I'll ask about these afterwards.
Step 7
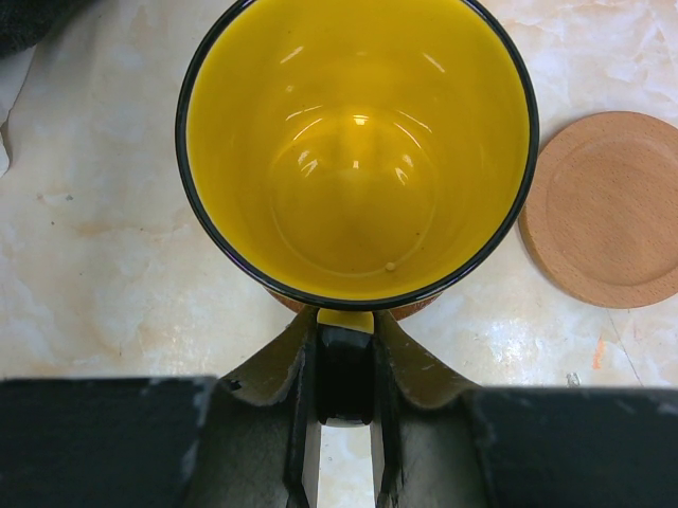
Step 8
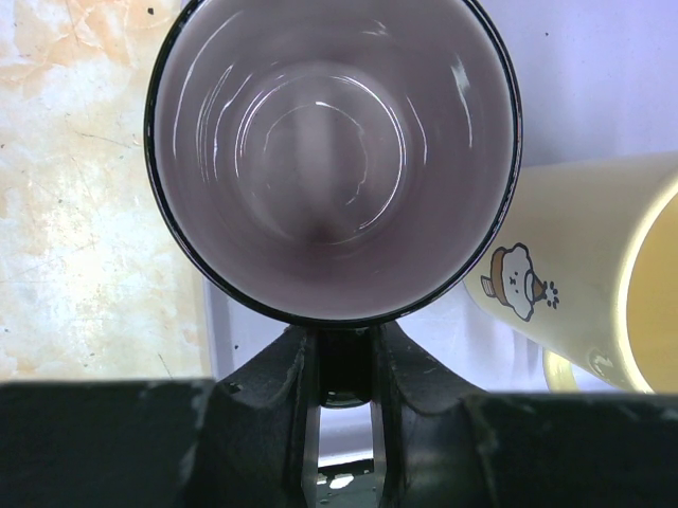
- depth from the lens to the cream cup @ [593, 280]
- I'd say 114 millimetres.
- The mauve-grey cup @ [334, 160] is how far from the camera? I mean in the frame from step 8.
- Somewhere near 138 millimetres.
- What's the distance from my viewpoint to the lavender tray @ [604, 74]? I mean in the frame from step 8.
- Depth: 199 millimetres.
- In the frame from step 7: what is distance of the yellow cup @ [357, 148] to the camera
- I'd estimate 165 millimetres.
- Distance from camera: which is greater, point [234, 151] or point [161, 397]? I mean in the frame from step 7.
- Probably point [234, 151].
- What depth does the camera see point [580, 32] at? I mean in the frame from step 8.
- Close to 193 millimetres.
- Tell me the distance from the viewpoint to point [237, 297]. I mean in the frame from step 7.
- Around 192 millimetres.
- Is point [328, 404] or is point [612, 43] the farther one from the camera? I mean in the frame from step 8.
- Farther: point [612, 43]
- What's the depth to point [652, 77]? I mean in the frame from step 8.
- It's 203 millimetres away.
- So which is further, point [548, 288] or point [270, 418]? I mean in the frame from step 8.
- Point [548, 288] is deeper.
